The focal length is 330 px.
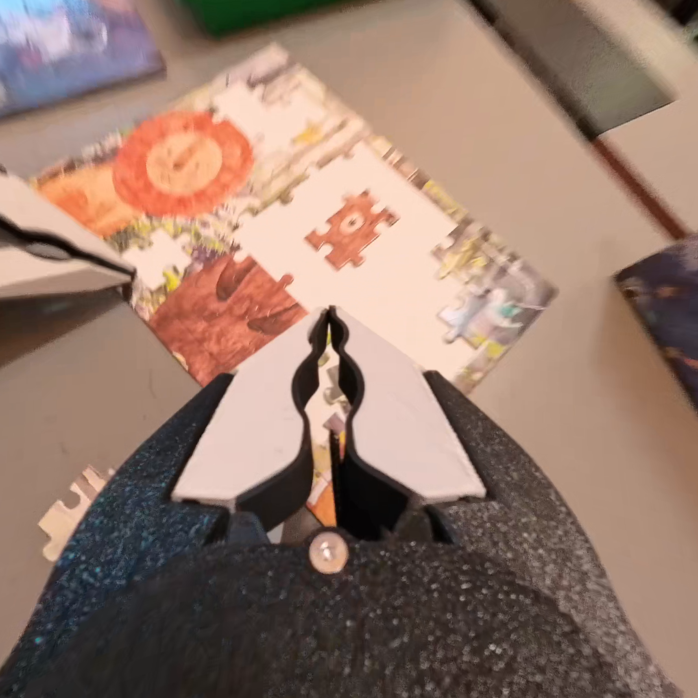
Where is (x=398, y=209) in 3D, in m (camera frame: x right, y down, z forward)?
(0.035, -0.101, 0.238)

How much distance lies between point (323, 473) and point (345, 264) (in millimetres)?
133

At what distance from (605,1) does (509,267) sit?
0.331 metres

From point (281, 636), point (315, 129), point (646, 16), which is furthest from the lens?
point (646, 16)

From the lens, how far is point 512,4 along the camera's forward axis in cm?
31.4

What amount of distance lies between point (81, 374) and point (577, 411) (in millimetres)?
300

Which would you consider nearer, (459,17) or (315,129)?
(315,129)

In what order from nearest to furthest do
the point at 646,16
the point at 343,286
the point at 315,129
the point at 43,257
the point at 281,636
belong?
the point at 281,636 < the point at 43,257 < the point at 343,286 < the point at 315,129 < the point at 646,16

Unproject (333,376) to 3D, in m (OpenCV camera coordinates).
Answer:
(-0.010, 0.017, 0.200)

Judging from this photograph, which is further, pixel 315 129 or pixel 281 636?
pixel 315 129

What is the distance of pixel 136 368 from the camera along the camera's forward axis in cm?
18.7

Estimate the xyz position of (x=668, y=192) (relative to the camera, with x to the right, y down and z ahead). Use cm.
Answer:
(25.4, -12.5, 27.3)

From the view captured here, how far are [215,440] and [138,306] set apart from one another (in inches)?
6.54

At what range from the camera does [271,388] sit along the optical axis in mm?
89

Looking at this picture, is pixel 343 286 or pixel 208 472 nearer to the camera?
pixel 208 472

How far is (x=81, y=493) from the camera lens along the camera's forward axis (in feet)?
0.547

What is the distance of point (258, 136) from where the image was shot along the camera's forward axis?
24.1 centimetres

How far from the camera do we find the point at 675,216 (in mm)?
267

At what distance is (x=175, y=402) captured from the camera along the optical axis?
185mm

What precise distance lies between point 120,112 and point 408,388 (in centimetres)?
29.9

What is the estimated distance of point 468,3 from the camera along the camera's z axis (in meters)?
0.312

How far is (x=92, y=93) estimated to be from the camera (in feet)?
0.764

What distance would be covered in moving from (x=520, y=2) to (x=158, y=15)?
0.332 m
